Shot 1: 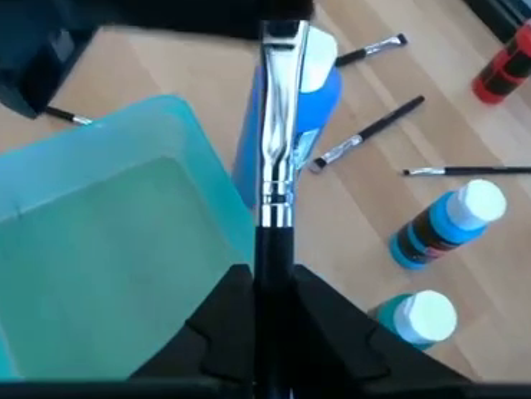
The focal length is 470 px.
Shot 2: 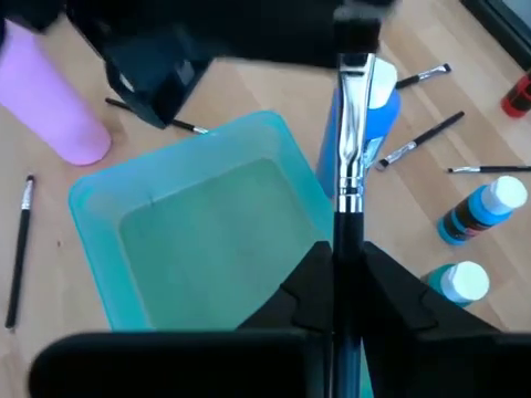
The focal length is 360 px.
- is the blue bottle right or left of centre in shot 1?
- Right
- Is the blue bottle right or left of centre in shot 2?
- Right
